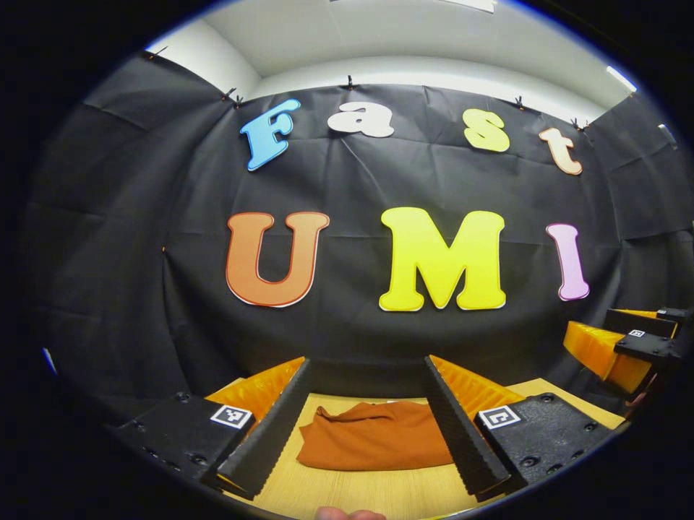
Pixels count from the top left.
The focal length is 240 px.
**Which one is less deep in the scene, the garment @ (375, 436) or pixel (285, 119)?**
The garment @ (375, 436)

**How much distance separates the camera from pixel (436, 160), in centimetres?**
Around 60.3 cm

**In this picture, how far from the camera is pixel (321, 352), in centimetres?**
Around 55.9 cm

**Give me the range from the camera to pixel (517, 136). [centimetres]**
Around 60.5 cm

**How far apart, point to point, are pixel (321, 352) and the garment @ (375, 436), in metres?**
Around 0.284 m

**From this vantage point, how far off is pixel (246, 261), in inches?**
Around 23.7 in

